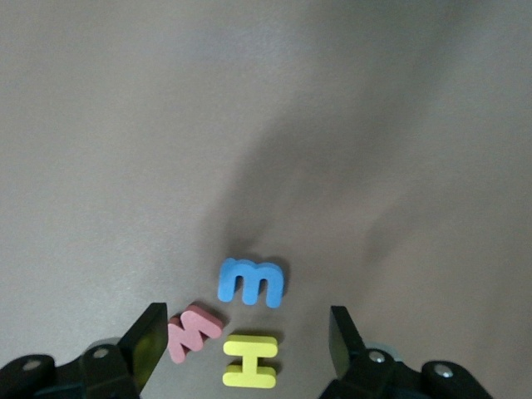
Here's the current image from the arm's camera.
Robot, how far forward along the gripper's axis is the small blue foam letter located at 252,272 from your fingertips?
18 mm

How far must the end effector travel sideways and vertically to aim directly at the small blue foam letter located at 252,272?
1 mm right; 22 mm up

